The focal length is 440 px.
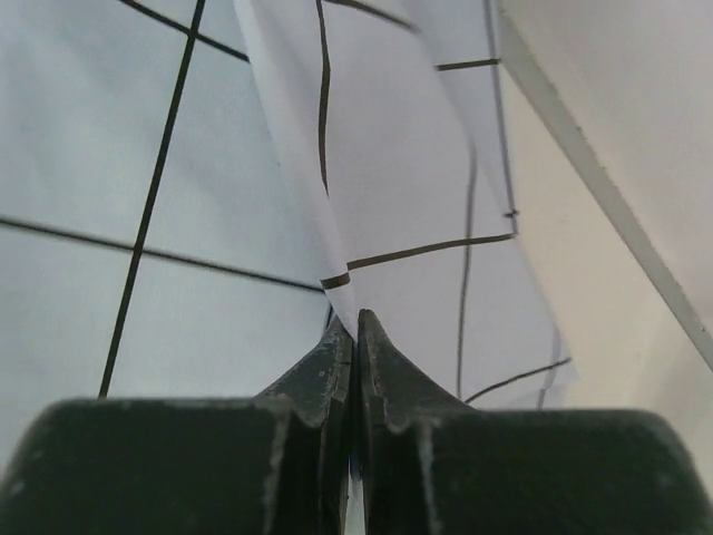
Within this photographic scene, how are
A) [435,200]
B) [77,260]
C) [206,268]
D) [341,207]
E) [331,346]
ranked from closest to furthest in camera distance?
[331,346] → [77,260] → [206,268] → [341,207] → [435,200]

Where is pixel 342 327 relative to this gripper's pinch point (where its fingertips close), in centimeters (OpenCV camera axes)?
(-0.3, 0.0, -2.6)

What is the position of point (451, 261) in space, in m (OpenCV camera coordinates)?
(0.049, -0.003, 0.231)

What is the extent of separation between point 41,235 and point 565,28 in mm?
255

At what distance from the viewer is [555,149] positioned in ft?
0.86

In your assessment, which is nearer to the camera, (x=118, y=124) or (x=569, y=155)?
(x=118, y=124)

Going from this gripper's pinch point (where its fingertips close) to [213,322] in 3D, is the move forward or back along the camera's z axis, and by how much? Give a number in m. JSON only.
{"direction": "forward", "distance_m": 0.025}

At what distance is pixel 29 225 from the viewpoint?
0.14m

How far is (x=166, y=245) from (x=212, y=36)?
0.263ft

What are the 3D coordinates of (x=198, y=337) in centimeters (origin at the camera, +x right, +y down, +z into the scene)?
(-6.4, 2.8, 17.2)

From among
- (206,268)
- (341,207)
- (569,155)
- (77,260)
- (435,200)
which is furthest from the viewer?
(569,155)

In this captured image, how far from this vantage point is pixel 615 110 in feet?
0.82

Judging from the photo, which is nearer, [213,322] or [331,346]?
[331,346]

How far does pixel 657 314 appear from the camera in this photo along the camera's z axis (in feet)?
1.13

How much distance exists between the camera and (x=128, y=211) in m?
0.15

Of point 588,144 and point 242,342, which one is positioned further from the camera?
point 588,144

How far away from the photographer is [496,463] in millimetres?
31

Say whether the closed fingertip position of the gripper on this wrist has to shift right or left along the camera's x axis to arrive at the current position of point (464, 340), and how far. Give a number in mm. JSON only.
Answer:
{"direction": "right", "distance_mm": 60}

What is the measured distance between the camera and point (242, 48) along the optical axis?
167 millimetres

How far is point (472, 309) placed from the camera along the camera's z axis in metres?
0.24

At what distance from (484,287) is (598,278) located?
0.11 meters

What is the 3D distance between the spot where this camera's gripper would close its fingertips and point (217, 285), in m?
0.06

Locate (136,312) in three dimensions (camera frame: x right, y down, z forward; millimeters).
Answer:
(-82, 17, 159)

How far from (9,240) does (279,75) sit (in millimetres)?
111

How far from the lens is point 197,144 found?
16.3cm

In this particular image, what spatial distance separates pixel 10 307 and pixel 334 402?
126mm

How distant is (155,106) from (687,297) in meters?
0.42
